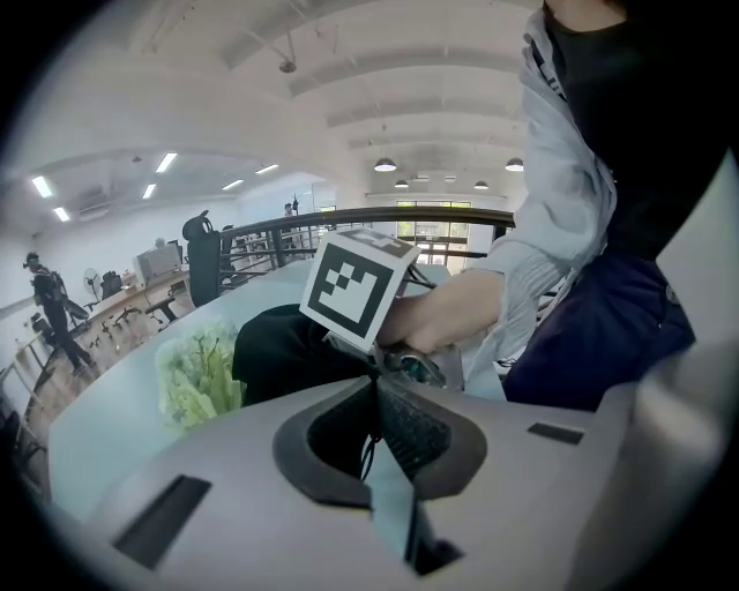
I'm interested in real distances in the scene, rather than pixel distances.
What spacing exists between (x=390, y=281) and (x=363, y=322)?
34 millimetres

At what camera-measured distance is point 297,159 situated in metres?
2.83

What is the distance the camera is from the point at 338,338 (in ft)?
0.42

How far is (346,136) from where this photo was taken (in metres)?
3.87

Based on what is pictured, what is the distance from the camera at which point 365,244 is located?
11.5 centimetres

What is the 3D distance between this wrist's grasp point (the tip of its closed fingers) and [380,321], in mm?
36

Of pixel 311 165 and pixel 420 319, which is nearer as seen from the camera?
pixel 420 319

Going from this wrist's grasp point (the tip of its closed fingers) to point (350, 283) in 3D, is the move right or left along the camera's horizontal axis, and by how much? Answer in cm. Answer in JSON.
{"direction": "left", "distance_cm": 2.1}

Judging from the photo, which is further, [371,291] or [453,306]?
[453,306]

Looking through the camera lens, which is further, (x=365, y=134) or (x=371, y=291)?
(x=365, y=134)

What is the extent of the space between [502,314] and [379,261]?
0.402 ft

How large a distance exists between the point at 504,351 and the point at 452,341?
6.6 cm

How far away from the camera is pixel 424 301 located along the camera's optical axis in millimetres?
149

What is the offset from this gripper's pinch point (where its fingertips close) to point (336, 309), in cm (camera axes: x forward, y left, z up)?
(1.2, 3.2, 4.2)

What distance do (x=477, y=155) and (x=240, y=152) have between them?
20.565ft

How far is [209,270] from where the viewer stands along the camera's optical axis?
0.84 meters

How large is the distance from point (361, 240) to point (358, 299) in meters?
0.04

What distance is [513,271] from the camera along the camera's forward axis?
0.13m

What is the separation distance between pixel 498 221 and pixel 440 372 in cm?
89.7

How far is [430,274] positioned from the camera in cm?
64.4

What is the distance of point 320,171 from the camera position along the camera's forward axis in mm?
3617

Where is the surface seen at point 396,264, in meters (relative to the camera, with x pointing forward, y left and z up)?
(0.107, -0.016, 0.019)

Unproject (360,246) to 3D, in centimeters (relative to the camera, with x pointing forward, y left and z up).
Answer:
(11.3, 0.6, 3.2)

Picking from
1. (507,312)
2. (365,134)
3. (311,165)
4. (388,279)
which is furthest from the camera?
(365,134)

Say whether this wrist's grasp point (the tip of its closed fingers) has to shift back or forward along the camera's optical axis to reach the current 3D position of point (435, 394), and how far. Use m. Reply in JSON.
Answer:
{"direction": "back", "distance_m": 0.032}

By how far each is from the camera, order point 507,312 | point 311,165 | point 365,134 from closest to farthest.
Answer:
point 507,312 → point 311,165 → point 365,134

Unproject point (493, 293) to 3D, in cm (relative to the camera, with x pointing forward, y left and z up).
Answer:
(13.4, -10.8, 0.1)
